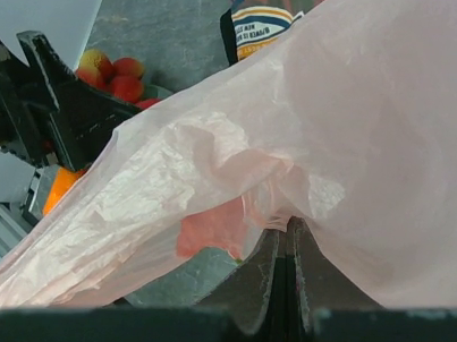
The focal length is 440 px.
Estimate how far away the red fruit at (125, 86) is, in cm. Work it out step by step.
Physical size ≈ 3.5 cm
Edges: (113, 80), (141, 95)
Size in pixels = √((141 - 113)² + (95 - 80)²) = 32 px
Depth = focal length × physical size / size in pixels = 440 × 3.5 / 32 = 48.1 cm
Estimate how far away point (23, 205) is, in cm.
70.8
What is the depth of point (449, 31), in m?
0.179
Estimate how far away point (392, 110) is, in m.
0.172
